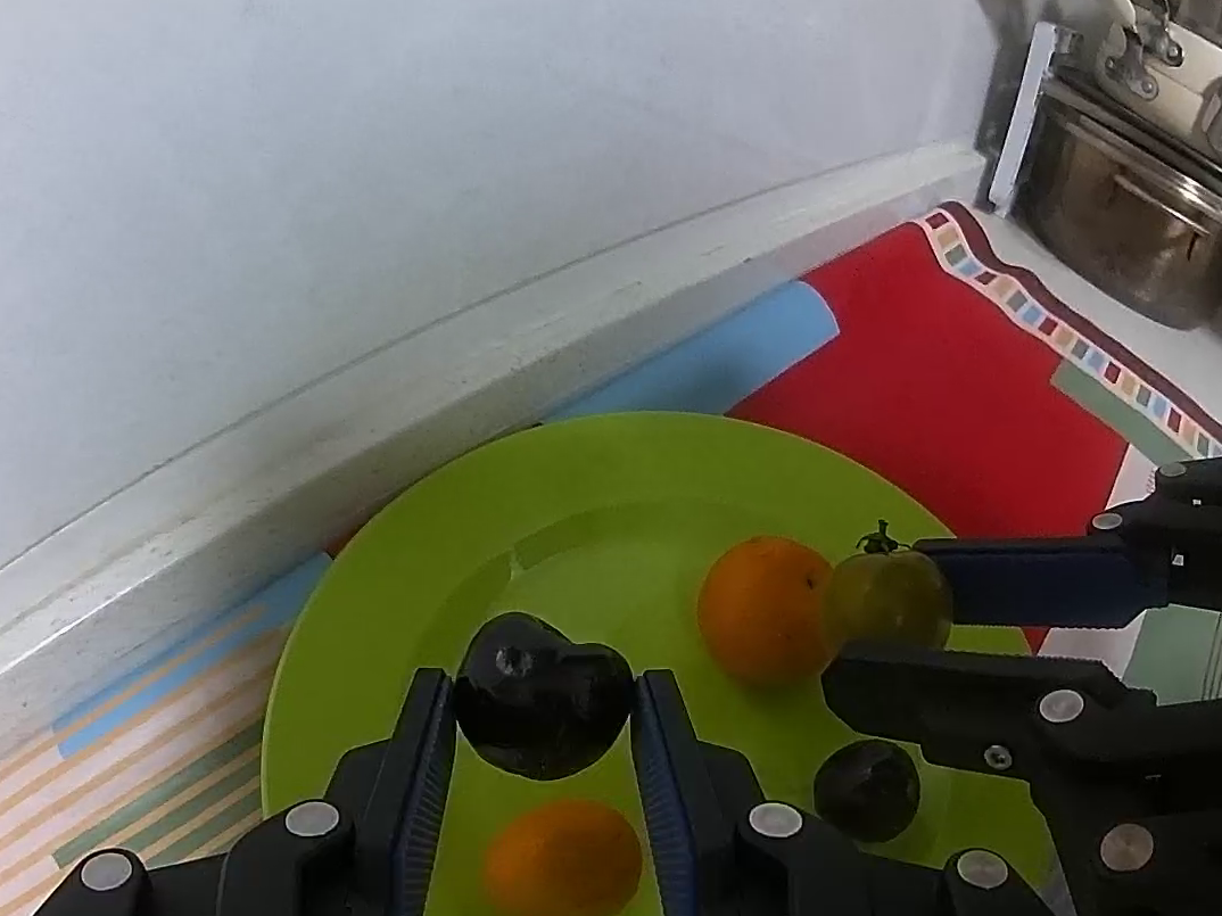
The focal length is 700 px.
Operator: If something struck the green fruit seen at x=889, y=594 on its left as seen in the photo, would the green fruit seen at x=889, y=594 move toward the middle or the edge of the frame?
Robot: the edge
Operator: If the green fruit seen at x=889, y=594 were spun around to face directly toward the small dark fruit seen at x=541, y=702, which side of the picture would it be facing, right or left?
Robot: left
